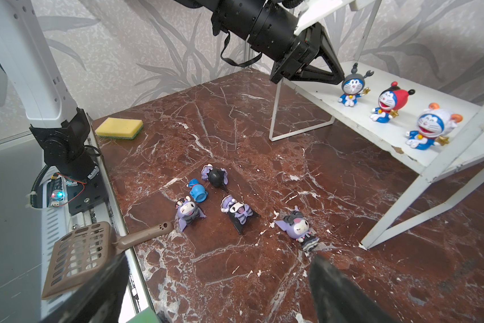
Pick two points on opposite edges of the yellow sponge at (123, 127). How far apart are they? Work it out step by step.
Physical span ≈ 12.6 cm
Edges: (98, 126), (140, 129)
Span in pixels = √((140 - 98)² + (129 - 126)²) = 42 px
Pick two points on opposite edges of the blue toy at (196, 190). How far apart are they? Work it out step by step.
Physical span ≈ 4.7 cm
Edges: (190, 180), (203, 200)
Span in pixels = √((203 - 190)² + (200 - 180)²) = 24 px
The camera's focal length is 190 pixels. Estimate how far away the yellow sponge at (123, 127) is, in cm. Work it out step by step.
Distance from the camera = focal length · physical span / span in pixels = 190 · 12.6 / 42 = 57.0 cm
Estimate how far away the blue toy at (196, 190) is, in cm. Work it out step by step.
Distance from the camera = focal length · physical span / span in pixels = 190 · 4.7 / 24 = 37.2 cm
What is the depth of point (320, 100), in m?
0.332
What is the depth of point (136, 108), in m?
0.683
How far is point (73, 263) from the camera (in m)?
0.294
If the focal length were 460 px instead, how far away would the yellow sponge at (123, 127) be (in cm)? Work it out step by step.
Distance from the camera = focal length · physical span / span in pixels = 460 · 12.6 / 42 = 138.0 cm
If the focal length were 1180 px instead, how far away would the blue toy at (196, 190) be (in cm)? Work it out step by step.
Distance from the camera = focal length · physical span / span in pixels = 1180 · 4.7 / 24 = 231.1 cm
